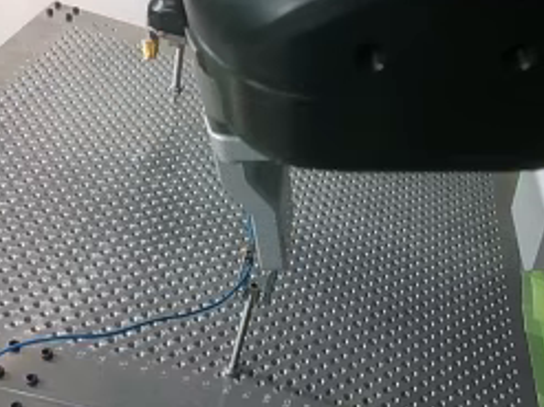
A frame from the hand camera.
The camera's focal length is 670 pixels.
Could you estimate how far the post near x=243, y=322 is from the camera in inches? Tell me briefly.

Somewhere near 25.0 inches.

I'd like the distance from the camera to the point at x=371, y=399. Use inches. Answer in a sentence.

The depth is 26.5 inches.

What's the range from the camera to the point at x=153, y=284 in inches? Tell me briefly.

Maybe 29.1 inches.

Please give distance of the point at x=153, y=284 from the post near x=243, y=322. Use inches. Tell me briefly.

5.8 inches

What's the camera depth reading for the point at x=434, y=311 in inches? Answer in a sentence.

It's about 31.0 inches away.

